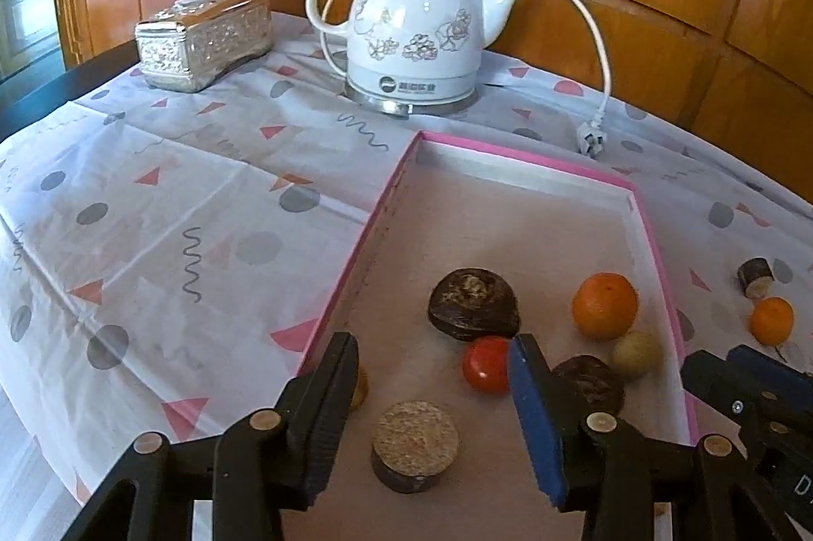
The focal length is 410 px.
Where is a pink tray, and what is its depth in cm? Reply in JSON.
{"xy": [542, 223], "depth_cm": 29.5}
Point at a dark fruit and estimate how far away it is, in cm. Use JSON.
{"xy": [473, 303], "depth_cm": 20.0}
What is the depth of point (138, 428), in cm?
14.3
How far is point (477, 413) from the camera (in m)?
0.181
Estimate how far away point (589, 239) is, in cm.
28.8
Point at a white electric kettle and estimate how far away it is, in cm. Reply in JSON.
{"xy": [418, 28], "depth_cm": 34.8}
